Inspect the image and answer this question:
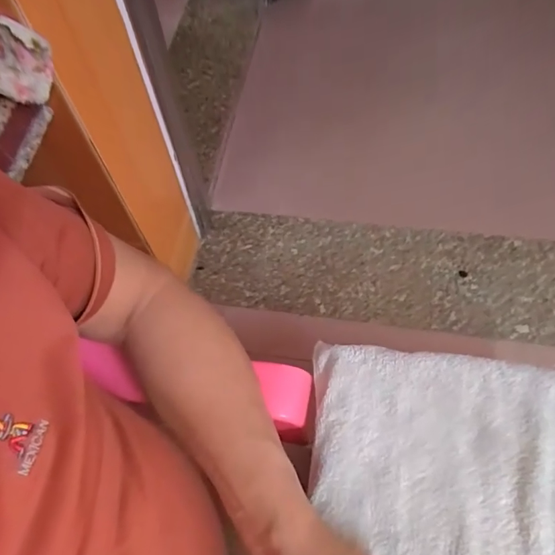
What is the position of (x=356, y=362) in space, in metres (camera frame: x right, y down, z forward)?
(0.067, 0.072, 0.391)

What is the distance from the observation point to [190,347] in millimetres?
348

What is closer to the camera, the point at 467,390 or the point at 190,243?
the point at 467,390

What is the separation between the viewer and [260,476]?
0.970 ft

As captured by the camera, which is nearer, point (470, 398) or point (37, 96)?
point (470, 398)

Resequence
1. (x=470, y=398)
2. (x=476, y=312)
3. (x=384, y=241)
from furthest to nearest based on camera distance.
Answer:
1. (x=384, y=241)
2. (x=476, y=312)
3. (x=470, y=398)

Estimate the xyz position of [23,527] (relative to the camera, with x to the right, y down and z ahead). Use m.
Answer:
(-0.127, 0.125, 0.217)

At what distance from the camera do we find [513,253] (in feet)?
3.408

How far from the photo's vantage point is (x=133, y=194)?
2.311ft

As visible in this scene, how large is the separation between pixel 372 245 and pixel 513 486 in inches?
28.79

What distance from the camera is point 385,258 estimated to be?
1023 millimetres

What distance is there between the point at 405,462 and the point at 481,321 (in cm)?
65.9

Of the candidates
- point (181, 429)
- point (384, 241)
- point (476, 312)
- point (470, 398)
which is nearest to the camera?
point (181, 429)

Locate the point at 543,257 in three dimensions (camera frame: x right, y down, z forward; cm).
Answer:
(57.0, -4.2, 102.2)

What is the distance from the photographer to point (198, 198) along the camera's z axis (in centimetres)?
106.9

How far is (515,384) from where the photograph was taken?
380 mm

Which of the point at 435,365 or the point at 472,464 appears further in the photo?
the point at 435,365

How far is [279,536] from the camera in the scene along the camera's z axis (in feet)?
0.891

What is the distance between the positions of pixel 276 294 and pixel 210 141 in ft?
1.540

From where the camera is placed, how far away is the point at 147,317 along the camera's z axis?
0.354m

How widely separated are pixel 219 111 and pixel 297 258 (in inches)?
18.23

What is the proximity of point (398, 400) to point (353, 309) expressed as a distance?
598 millimetres

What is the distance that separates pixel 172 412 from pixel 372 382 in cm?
16.6
